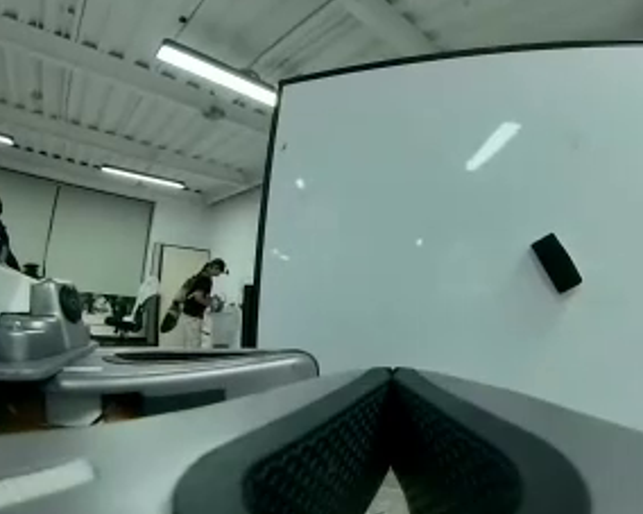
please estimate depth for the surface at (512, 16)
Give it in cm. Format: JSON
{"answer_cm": 151.4}
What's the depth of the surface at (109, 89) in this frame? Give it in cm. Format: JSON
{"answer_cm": 277.7}
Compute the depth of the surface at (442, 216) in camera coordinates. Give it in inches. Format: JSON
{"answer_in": 24.0}
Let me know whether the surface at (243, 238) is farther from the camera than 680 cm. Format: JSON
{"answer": false}
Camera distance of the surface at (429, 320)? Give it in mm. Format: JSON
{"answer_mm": 608}
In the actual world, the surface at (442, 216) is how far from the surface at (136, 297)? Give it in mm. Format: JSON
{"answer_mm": 5400}
